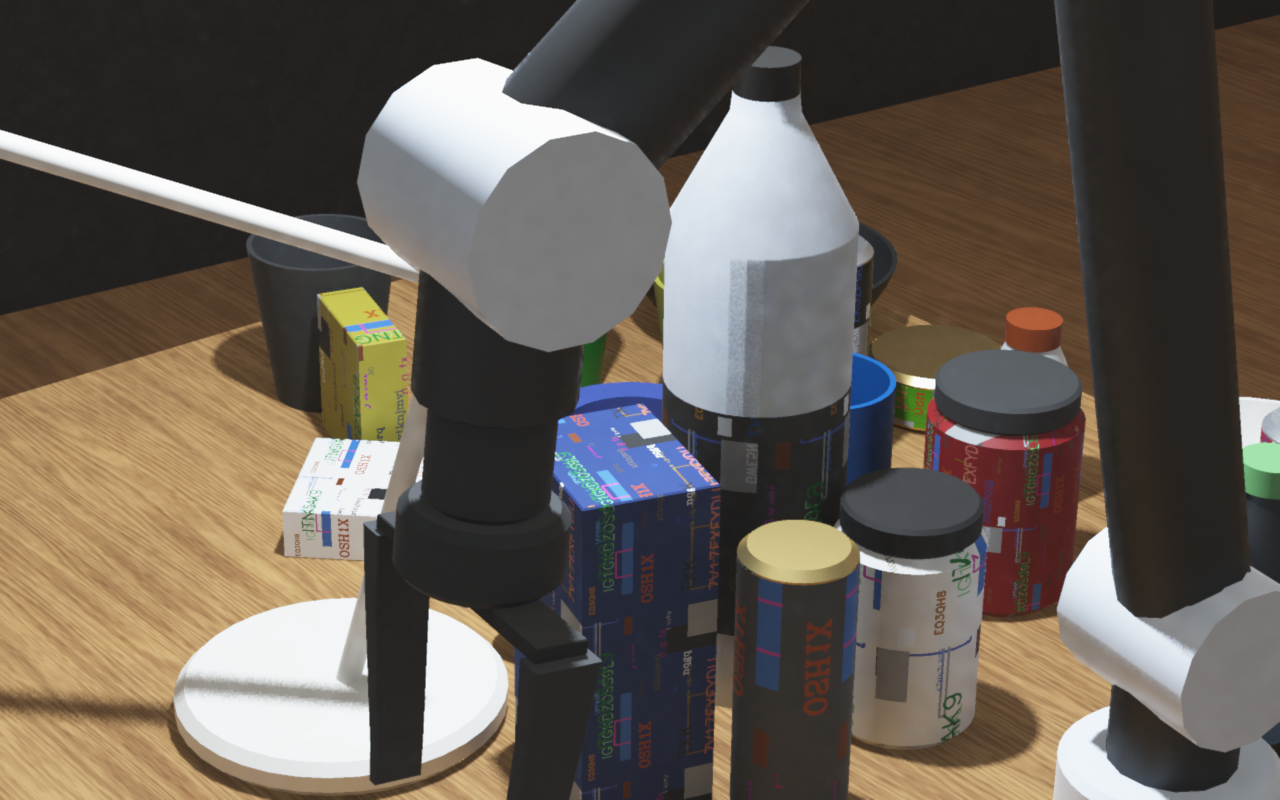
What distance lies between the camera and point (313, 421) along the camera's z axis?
1.576m

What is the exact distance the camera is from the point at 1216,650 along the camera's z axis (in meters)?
1.129

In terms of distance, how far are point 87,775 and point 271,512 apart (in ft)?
0.857

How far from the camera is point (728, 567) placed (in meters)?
1.269

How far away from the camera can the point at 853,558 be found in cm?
116.4

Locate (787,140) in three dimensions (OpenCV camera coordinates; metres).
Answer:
(0.065, -0.115, 1.204)

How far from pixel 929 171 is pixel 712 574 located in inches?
133.92

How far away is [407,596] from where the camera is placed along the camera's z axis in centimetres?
101.9

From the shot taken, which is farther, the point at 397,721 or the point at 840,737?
the point at 840,737

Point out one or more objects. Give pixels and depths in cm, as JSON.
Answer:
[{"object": "jar", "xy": [915, 604], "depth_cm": 123.0}, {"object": "box", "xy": [640, 603], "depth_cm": 116.3}]

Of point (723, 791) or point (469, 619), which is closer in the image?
point (723, 791)

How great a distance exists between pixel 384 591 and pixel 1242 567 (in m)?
0.369

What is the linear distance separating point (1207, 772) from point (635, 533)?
10.61 inches

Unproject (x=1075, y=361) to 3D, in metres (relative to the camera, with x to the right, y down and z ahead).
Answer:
(0.613, -0.054, 3.844)

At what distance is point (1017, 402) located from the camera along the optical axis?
133.7 centimetres

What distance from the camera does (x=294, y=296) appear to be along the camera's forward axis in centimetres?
154.5

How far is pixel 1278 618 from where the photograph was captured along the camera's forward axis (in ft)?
3.746

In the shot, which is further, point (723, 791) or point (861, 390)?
point (861, 390)
